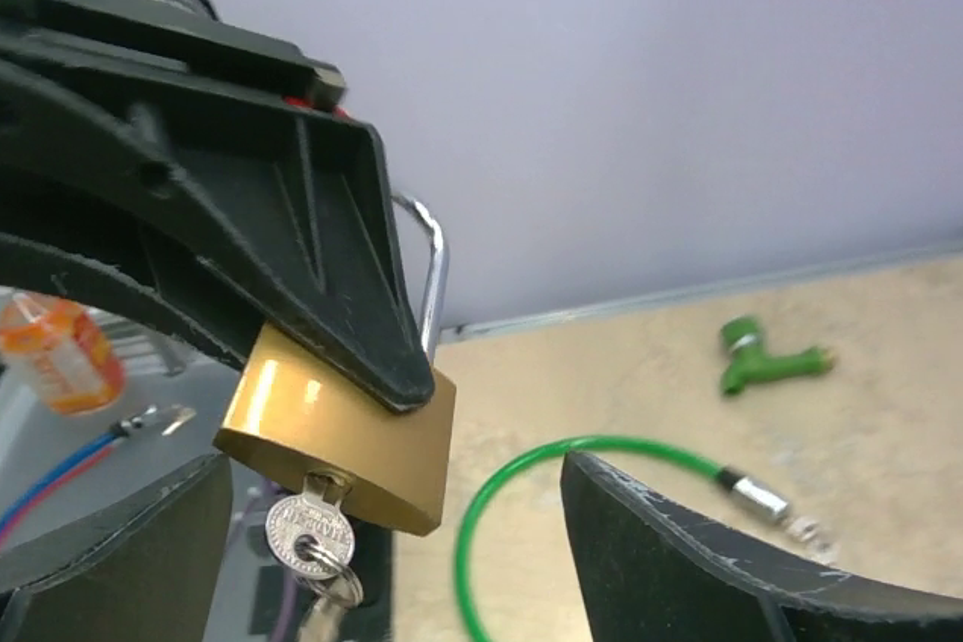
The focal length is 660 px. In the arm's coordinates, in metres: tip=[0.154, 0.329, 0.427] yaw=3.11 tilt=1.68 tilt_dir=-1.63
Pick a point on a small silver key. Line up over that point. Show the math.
Small silver key: pixel (305, 518)
Going straight down, the gripper lands at: (398, 480)
Error right in the image ≈ -0.020 m
Error up in the image ≈ -0.009 m
Image right, in the arm's axes = (cos(yaw), sin(yaw)) = (cos(3.11), sin(3.11)) = (-1.000, 0.032)
Image up, in the arm's axes = (-sin(yaw), cos(yaw)) = (-0.032, -1.000)
Move = error right * image right + error up * image up = -0.020 * (-1.000, 0.032) + (-0.009) * (-0.032, -1.000) = (0.020, 0.008) m
Goal = tip + move = (0.154, 0.329) + (0.020, 0.008) = (0.174, 0.337) m
Distance to move = sqrt(0.020^2 + 0.008^2) = 0.022 m
Lined up before moving (within 0.02 m)? 0.022 >= 0.02, so no
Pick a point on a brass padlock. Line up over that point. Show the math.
Brass padlock: pixel (305, 424)
Going straight down, the gripper lands at: (398, 480)
Error right in the image ≈ -0.018 m
Error up in the image ≈ 0.007 m
Image right, in the arm's axes = (cos(yaw), sin(yaw)) = (cos(3.11), sin(3.11)) = (-1.000, 0.032)
Image up, in the arm's axes = (-sin(yaw), cos(yaw)) = (-0.032, -1.000)
Move = error right * image right + error up * image up = -0.018 * (-1.000, 0.032) + 0.007 * (-0.032, -1.000) = (0.018, -0.008) m
Goal = tip + move = (0.154, 0.329) + (0.018, -0.008) = (0.172, 0.321) m
Distance to move = sqrt(0.018^2 + (-0.008)^2) = 0.01970 m
Lined up before moving (within 0.02 m)? 0.01970 < 0.02, so yes
